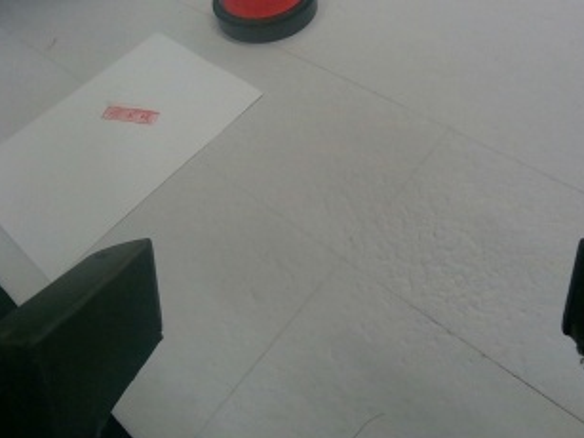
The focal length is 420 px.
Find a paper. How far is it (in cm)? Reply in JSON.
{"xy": [69, 176], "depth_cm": 22.5}
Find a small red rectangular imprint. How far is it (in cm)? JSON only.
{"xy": [116, 113], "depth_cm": 24.5}
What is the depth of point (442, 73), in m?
0.234
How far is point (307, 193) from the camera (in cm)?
20.4
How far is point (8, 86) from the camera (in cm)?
26.8
